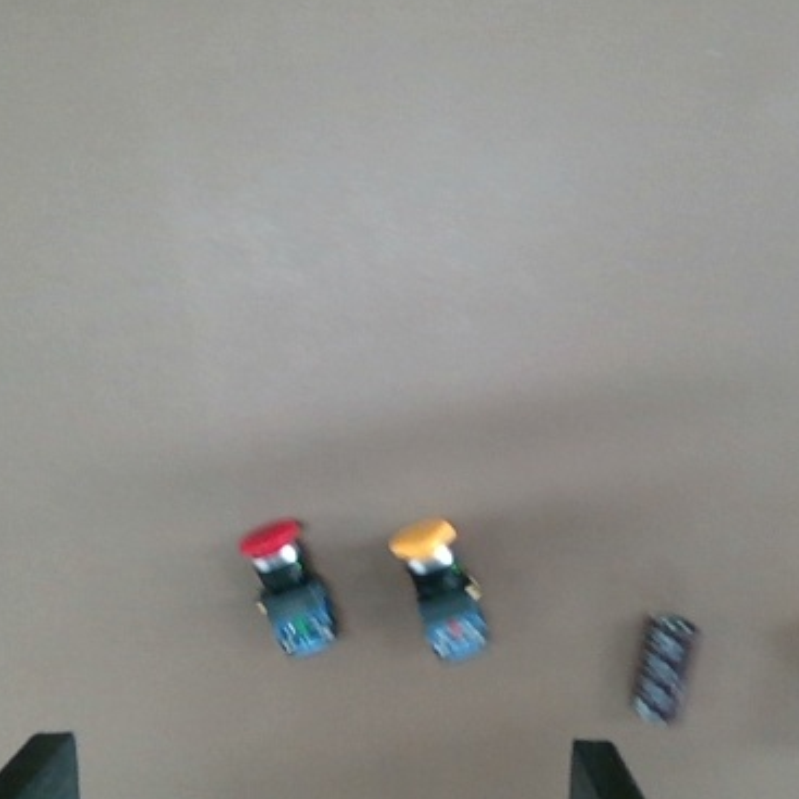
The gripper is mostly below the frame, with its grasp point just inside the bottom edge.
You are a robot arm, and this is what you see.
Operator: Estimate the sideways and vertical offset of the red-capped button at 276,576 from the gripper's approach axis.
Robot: It's 5.3 centimeters left and 5.3 centimeters down.
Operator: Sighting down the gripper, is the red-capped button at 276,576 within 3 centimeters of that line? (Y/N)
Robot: N
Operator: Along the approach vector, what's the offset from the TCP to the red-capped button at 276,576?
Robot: Still 33.8 centimeters.
